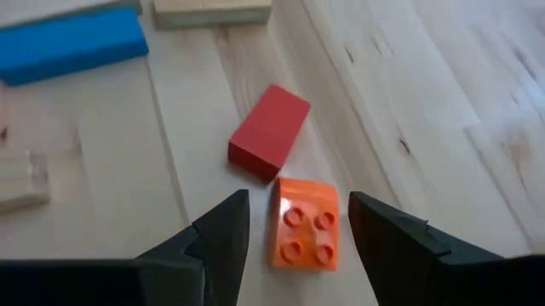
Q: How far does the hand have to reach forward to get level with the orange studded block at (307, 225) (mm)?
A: 18
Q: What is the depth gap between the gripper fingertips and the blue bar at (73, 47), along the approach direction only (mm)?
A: 65
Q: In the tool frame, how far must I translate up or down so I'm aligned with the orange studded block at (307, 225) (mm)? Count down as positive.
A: 24
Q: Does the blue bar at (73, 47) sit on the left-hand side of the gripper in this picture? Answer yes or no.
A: yes
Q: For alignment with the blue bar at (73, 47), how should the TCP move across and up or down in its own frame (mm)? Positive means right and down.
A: [-122, -58]
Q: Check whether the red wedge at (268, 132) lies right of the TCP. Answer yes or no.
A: no
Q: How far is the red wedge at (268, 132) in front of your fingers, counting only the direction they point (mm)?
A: 49
